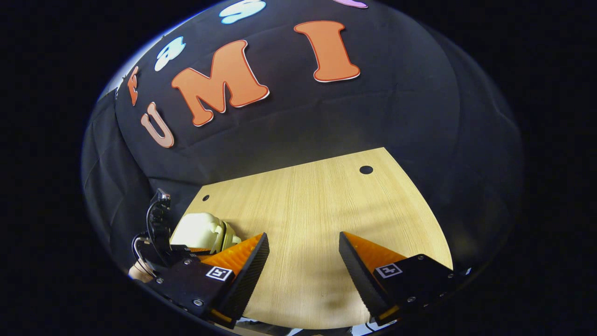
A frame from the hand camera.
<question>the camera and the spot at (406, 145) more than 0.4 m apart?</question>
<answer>Yes</answer>
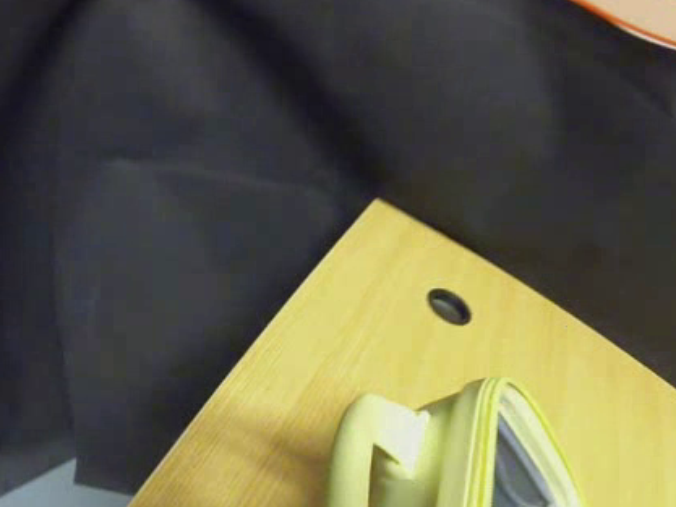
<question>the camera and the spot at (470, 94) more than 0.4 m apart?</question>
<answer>Yes</answer>
